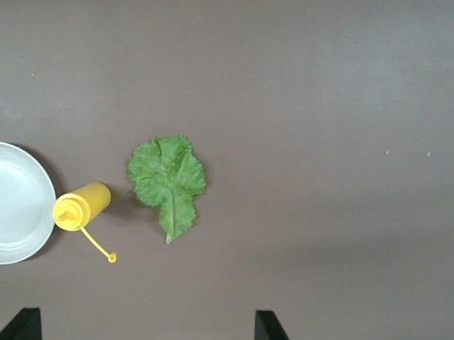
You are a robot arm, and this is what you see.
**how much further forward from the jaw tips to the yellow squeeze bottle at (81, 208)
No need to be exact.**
Around 0.29 m.

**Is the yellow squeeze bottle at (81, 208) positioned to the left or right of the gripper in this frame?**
Left.

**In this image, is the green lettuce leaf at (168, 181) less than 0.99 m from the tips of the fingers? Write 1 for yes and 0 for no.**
1

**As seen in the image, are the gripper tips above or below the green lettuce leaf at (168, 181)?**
Below.

